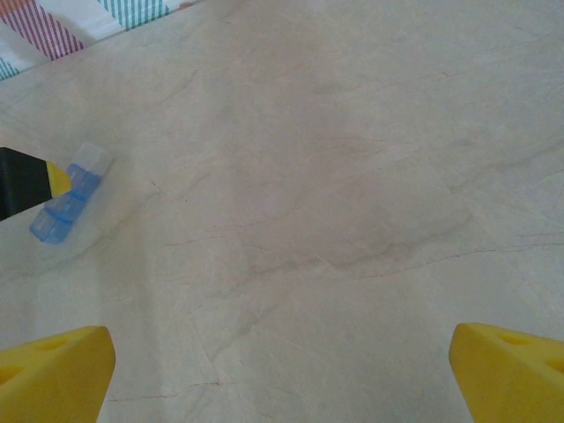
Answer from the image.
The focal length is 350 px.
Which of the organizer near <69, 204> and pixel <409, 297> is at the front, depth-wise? Pixel <409, 297>.
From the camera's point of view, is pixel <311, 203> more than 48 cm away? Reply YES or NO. NO.
